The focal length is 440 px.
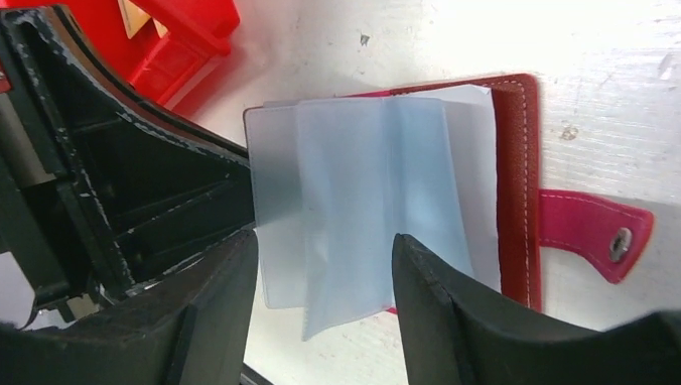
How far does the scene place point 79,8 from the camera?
286 millimetres

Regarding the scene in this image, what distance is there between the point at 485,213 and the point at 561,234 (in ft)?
0.088

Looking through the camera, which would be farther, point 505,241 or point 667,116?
point 505,241

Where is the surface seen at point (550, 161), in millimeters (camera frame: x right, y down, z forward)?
(74, -11, 155)

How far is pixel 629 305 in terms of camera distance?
14.9cm

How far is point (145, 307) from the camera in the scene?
3.16 inches

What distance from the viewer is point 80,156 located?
13.6cm

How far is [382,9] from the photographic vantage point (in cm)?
18.6

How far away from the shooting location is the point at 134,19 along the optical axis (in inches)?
11.42

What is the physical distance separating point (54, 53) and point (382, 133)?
117 mm

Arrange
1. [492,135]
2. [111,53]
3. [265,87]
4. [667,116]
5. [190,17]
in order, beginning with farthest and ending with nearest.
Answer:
[111,53] → [265,87] → [190,17] → [492,135] → [667,116]

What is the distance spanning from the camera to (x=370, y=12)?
0.190 m

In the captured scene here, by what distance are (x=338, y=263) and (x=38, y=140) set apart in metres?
0.113

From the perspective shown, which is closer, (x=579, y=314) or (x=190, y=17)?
(x=579, y=314)

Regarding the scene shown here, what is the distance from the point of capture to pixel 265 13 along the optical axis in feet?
0.756

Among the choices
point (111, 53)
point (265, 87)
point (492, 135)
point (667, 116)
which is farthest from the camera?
point (111, 53)

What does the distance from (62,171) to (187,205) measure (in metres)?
0.044

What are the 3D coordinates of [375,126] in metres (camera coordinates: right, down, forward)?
(0.014, -0.027, 0.180)

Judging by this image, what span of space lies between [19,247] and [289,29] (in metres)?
0.153

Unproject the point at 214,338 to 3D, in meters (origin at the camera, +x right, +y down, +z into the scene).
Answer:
(-0.026, 0.030, 0.090)

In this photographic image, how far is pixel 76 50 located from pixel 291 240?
0.097m

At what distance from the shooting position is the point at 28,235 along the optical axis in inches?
5.16

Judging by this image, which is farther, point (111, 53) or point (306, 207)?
point (111, 53)
